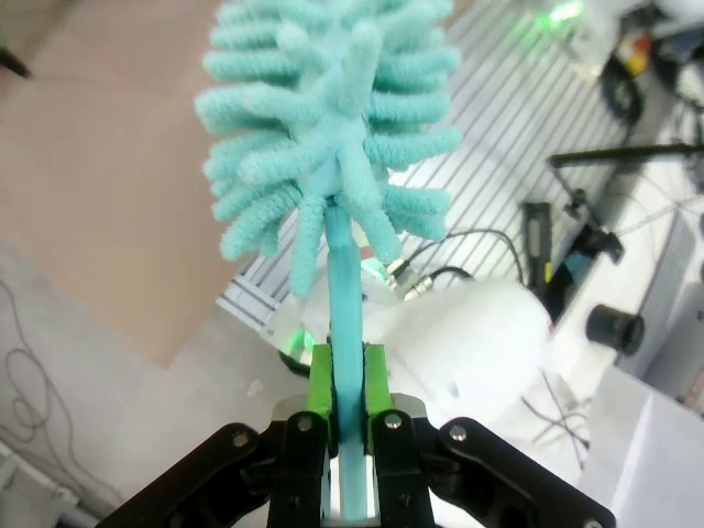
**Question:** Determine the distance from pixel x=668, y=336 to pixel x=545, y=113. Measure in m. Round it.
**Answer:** approximately 0.62m

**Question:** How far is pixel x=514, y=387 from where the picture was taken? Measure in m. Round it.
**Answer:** approximately 0.30m

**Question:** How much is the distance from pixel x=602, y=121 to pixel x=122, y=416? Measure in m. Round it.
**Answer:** approximately 1.82m

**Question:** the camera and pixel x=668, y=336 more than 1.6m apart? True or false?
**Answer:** false

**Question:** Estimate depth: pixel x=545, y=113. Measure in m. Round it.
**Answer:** approximately 0.71m

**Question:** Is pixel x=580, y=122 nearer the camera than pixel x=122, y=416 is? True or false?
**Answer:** true

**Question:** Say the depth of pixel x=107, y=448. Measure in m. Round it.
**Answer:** approximately 1.30m

